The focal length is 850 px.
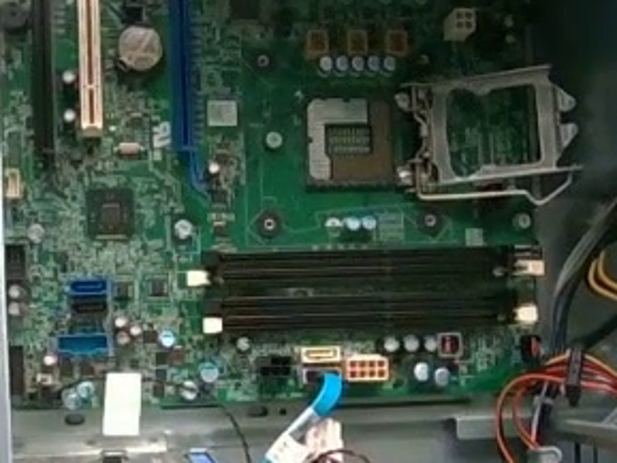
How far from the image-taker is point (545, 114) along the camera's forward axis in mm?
401

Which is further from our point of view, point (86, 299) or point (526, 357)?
point (526, 357)

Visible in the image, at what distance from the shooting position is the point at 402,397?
39.5cm

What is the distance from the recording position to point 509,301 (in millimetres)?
398

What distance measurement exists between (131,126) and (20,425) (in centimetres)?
14.4

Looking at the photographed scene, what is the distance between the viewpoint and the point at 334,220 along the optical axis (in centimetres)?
39.8

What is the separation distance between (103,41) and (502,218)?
201mm

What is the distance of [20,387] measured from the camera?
356mm

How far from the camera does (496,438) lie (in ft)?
1.271

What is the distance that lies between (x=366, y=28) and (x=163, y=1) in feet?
0.309

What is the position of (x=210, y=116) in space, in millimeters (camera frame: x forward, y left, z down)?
(394, 46, -52)

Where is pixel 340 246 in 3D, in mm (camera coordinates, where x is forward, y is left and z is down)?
(397, -14, 8)

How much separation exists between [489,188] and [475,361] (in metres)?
0.080

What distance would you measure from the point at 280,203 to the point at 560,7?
153mm

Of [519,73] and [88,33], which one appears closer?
[88,33]

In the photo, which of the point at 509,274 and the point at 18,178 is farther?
the point at 509,274

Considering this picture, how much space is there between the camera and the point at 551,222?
1.408ft

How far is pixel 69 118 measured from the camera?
373 millimetres

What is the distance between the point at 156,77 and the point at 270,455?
7.04 inches

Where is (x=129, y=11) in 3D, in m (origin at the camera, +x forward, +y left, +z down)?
(0.386, 0.081, -0.098)

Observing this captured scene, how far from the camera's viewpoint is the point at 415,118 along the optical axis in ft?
1.340
